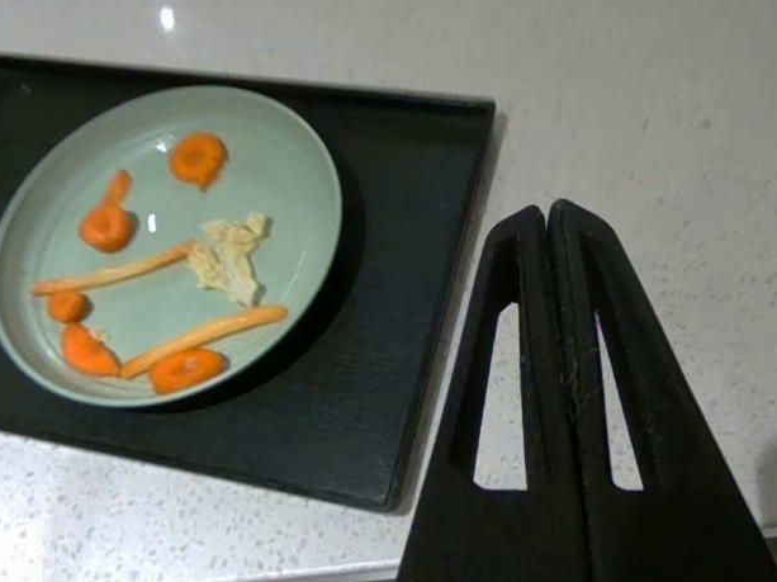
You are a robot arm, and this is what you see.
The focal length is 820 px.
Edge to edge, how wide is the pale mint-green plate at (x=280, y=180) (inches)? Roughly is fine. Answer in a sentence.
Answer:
The breadth of the pale mint-green plate at (x=280, y=180) is about 7 inches.
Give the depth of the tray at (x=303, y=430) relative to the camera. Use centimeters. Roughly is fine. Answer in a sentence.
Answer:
In camera coordinates, the tray at (x=303, y=430) has a depth of 37 centimeters.
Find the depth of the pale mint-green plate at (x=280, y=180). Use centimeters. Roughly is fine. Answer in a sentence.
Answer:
The estimated depth of the pale mint-green plate at (x=280, y=180) from the camera is 45 centimeters.
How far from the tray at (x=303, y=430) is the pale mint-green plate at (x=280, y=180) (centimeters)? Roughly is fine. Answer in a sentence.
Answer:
The actual distance between the pale mint-green plate at (x=280, y=180) and the tray at (x=303, y=430) is close to 15 centimeters.
